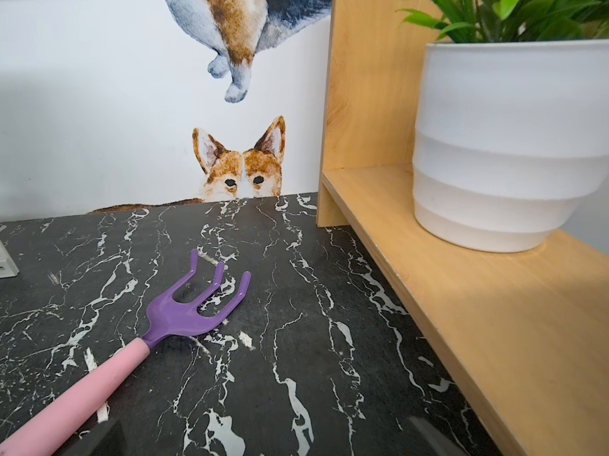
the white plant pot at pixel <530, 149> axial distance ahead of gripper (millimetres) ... 108
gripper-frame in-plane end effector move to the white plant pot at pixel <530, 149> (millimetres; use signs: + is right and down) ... (+143, -69)
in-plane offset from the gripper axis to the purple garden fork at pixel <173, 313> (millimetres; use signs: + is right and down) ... (-85, +71)
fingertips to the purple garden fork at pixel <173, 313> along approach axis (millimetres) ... 163
